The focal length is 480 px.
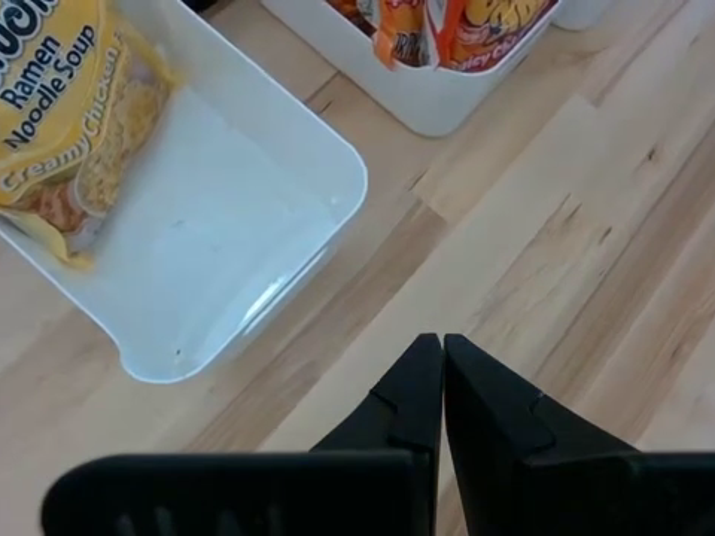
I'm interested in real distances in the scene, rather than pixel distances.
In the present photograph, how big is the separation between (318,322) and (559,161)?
8.02 inches

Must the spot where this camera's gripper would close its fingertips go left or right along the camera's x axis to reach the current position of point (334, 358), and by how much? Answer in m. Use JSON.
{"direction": "left", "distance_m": 0.032}

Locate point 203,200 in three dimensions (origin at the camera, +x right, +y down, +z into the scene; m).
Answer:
(-0.093, -0.041, 0.303)

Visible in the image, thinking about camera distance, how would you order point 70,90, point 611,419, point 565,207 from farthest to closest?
point 565,207 → point 611,419 → point 70,90

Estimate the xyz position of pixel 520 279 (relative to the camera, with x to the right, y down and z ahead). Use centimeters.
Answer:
(10.7, 0.7, 30.9)

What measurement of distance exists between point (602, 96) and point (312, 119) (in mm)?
243

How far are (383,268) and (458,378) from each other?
22.1 cm

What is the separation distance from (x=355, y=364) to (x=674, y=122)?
303mm

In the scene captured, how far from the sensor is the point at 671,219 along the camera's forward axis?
1.076 feet

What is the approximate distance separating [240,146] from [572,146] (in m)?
0.23

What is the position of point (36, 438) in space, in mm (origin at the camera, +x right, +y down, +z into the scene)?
(-169, 90, 266)

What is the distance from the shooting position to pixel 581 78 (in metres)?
0.35

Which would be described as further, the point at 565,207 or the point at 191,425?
the point at 565,207

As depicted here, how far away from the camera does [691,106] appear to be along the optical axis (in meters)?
0.36

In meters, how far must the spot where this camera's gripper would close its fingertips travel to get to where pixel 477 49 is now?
0.19

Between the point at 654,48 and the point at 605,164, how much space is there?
0.12 metres

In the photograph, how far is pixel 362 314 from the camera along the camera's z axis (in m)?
0.30

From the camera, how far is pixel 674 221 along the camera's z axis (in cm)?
32.8

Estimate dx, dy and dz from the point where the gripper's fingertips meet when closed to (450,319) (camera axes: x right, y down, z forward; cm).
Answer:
(4.0, 1.2, 19.1)

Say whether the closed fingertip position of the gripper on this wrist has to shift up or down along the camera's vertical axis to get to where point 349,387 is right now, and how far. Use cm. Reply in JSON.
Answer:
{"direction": "down", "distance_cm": 5.0}

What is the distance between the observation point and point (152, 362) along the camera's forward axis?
0.25 m

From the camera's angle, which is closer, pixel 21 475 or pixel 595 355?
pixel 21 475

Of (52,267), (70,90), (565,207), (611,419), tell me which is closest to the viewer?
(70,90)

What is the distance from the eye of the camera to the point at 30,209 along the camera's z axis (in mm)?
240

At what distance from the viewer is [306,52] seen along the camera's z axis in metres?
0.34

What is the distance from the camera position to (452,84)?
0.855 feet

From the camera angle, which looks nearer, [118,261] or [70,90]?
[70,90]
